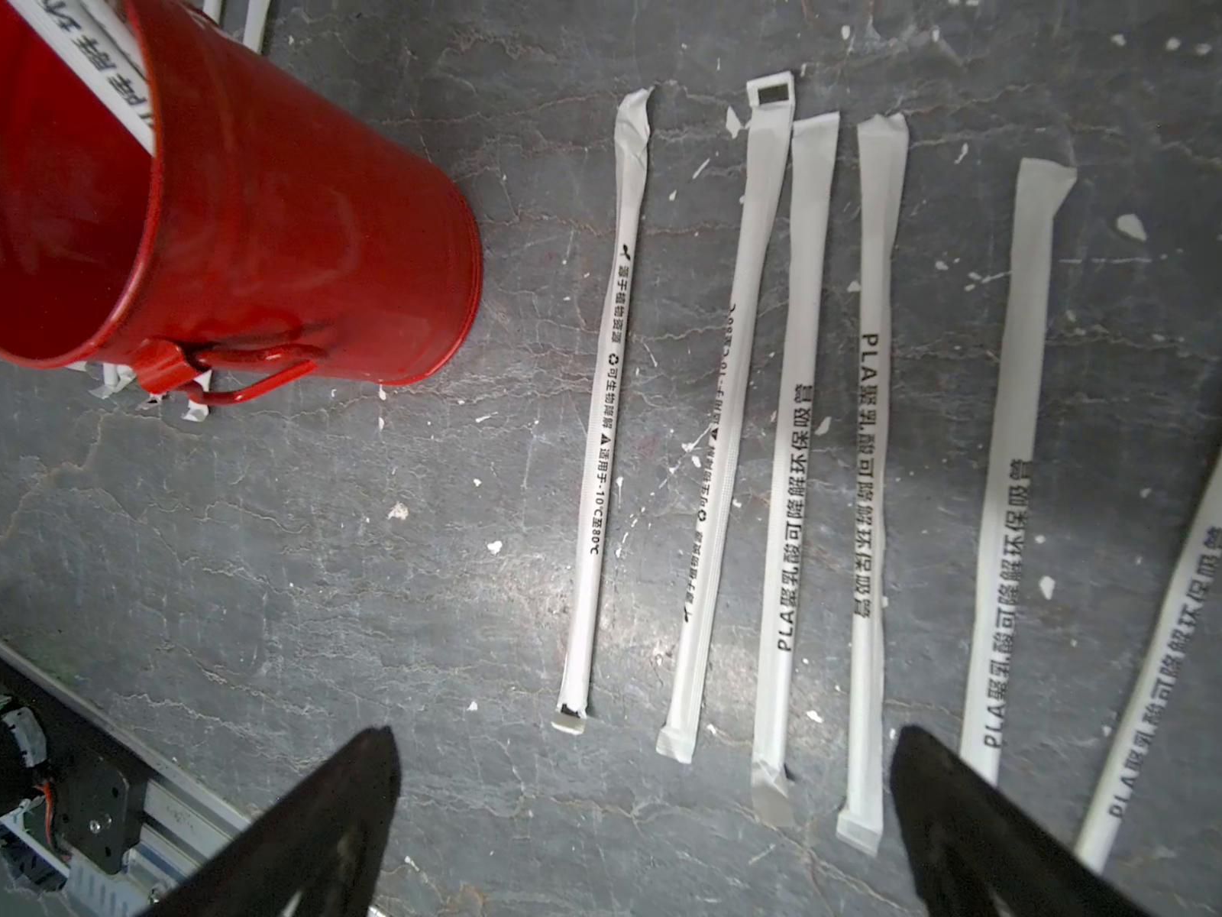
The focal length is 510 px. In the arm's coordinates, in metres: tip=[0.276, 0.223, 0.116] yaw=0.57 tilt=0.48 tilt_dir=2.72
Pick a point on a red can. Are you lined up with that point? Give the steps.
Red can: at (279, 246)
Spot straight below the gripper: (732, 584)
Gap right in the image ≈ -0.109 m
Gap up in the image ≈ 0.099 m
Image right, in the arm's axes = (cos(yaw), sin(yaw)) = (cos(0.57), sin(0.57)) = (0.842, 0.540)
Image up, in the arm's axes = (-sin(yaw), cos(yaw)) = (-0.540, 0.842)
Move = gap right × image right + gap up × image up = -0.109 × (0.842, 0.540) + 0.099 × (-0.540, 0.842) = (-0.145, 0.024) m
New position = tip + move = (0.276, 0.223) + (-0.145, 0.024) = (0.131, 0.247) m
Distance to move = √((-0.145)² + 0.024²) = 0.147 m
Lined up (within 0.02 m)? 0.147 ≥ 0.02, so no
